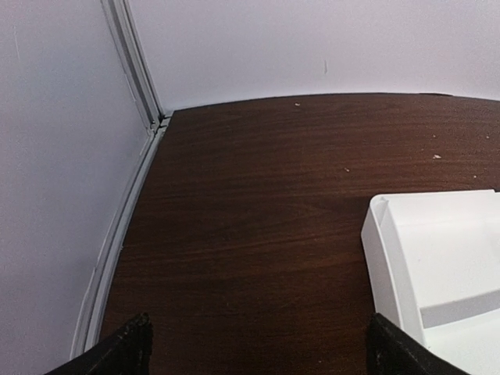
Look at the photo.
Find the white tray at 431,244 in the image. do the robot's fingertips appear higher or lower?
Lower.
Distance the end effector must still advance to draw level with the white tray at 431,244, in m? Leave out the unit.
0.095
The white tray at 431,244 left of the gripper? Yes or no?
No.
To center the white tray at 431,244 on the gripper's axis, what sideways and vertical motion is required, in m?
0.150 right, 0.031 down
